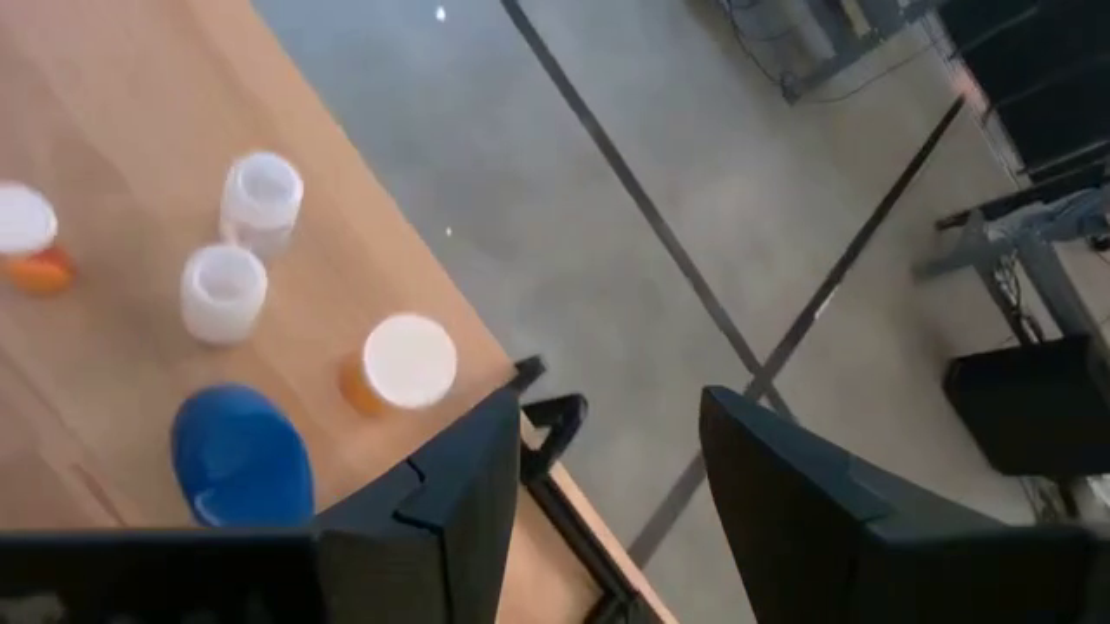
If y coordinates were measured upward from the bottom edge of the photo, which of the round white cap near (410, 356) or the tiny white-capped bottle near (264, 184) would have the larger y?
the tiny white-capped bottle
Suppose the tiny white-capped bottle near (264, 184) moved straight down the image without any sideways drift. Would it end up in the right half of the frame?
no
